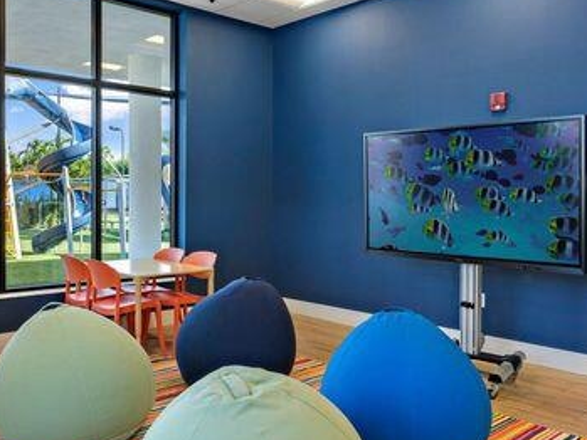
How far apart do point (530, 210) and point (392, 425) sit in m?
2.22

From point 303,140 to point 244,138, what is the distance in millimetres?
675

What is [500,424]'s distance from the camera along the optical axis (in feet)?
11.6

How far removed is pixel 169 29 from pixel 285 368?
4.00 m

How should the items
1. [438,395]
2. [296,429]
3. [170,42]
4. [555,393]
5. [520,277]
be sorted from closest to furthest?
[296,429] < [438,395] < [555,393] < [520,277] < [170,42]

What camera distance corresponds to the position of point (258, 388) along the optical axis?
7.07 ft

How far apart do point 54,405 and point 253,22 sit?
16.7ft

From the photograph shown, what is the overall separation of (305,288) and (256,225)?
91cm

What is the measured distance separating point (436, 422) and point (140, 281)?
262 centimetres

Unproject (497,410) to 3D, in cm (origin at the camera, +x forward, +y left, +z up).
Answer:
(381, -125, -118)

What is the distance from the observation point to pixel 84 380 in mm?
2926

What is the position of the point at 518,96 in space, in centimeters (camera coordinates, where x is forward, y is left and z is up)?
(503, -183, 101)

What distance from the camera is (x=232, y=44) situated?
22.0 feet

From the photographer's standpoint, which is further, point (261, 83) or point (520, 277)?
point (261, 83)

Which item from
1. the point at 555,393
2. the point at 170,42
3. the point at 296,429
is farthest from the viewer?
the point at 170,42

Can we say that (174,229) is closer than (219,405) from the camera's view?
No

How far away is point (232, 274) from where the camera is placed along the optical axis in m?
6.77

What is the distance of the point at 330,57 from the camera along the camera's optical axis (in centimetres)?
641

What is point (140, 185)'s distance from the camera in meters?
6.21

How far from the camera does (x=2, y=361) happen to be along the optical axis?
9.84 ft

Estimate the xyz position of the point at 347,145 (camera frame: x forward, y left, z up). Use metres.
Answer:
(6.27, -0.55, 0.77)

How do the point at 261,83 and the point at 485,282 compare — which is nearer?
the point at 485,282

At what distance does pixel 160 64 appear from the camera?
20.7 feet
